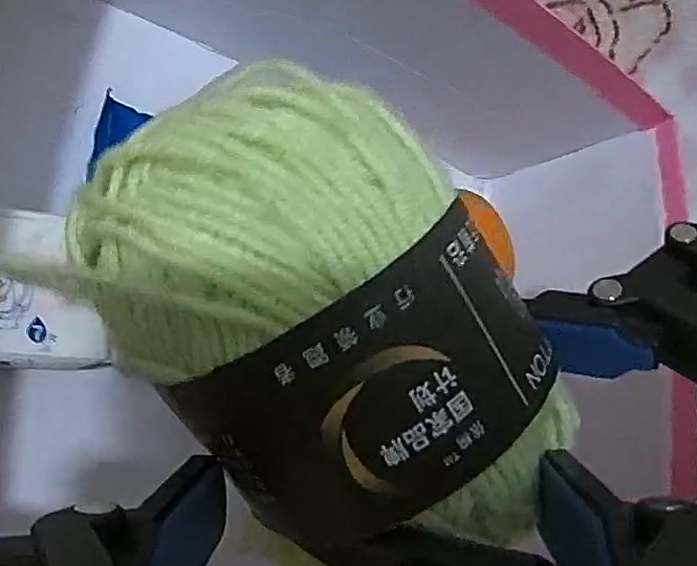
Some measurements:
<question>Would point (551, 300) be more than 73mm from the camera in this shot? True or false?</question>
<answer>True.</answer>
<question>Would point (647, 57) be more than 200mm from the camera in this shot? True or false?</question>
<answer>True.</answer>
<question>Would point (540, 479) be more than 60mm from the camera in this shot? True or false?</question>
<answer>True.</answer>
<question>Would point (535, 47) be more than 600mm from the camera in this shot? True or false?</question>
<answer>False.</answer>
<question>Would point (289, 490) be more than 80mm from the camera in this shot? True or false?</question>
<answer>True.</answer>
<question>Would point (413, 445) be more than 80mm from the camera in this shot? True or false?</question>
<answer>True.</answer>
